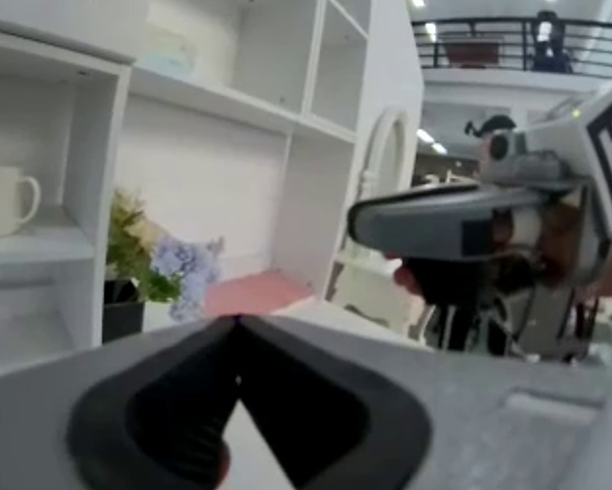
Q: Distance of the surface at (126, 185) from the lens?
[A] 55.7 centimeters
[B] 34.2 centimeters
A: A
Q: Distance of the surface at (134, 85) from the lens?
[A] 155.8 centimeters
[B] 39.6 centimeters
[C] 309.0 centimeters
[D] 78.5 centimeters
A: B
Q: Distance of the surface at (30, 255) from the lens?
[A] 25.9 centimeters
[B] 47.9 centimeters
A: A
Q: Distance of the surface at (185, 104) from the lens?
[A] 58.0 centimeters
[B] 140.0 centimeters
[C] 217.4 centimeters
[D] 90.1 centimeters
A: A
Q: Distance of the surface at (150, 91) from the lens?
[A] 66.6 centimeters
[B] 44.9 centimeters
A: B
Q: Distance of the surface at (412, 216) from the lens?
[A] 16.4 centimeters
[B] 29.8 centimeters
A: A
